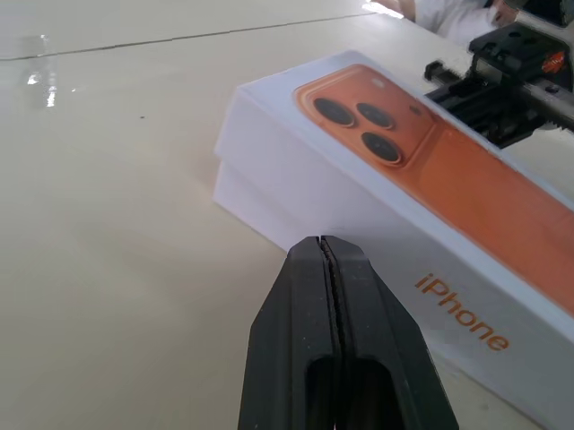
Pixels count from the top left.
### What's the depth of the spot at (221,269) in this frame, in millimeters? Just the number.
117

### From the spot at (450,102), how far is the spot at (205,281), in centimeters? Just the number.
16.5

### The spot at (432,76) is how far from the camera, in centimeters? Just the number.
23.7

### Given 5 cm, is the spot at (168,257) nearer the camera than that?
No

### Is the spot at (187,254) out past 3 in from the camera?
Yes

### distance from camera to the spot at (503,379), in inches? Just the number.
4.4

